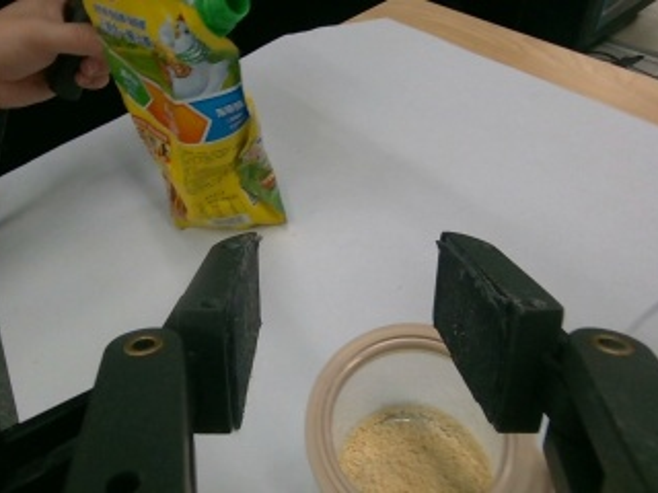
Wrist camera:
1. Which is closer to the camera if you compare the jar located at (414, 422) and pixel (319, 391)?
Pixel (319, 391)
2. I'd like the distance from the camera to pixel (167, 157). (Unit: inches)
12in
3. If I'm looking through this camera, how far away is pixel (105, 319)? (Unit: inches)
13in
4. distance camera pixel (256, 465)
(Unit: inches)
10in
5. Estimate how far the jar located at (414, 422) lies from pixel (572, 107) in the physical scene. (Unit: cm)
31cm
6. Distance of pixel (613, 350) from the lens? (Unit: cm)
7cm
